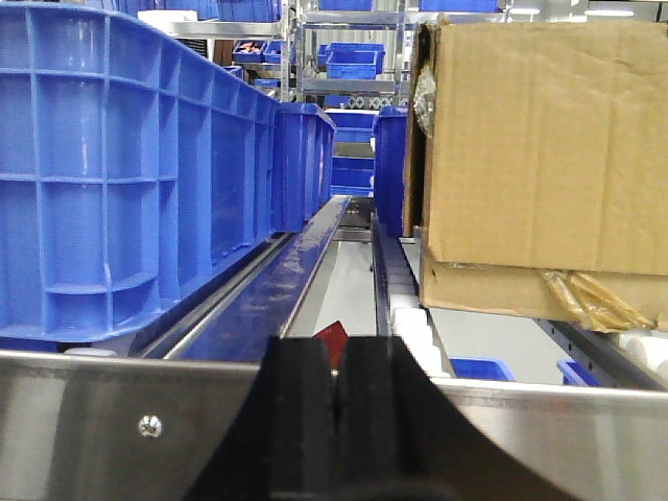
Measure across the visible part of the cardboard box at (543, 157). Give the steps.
Physical size ≈ 19.3 cm
Opposite edges: (543, 23), (543, 318)
Size in pixels = 318 − 23 = 295 px
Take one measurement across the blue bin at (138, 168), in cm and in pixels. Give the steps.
Physical size ≈ 15.8 cm
Opposite edges: (138, 21), (138, 330)
Size in pixels = 330 − 21 = 309 px
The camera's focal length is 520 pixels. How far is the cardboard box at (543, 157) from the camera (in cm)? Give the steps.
Depth = focal length × physical size / size in pixels = 520 × 19.3 / 295 = 34.0 cm
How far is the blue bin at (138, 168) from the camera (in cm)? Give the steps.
Depth = focal length × physical size / size in pixels = 520 × 15.8 / 309 = 26.6 cm
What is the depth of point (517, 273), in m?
0.355
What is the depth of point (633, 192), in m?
0.327
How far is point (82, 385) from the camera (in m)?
0.195
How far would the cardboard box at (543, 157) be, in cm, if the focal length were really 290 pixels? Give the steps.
Depth = focal length × physical size / size in pixels = 290 × 19.3 / 295 = 19.0 cm
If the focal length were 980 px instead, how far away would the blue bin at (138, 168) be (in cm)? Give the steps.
Depth = focal length × physical size / size in pixels = 980 × 15.8 / 309 = 50.1 cm
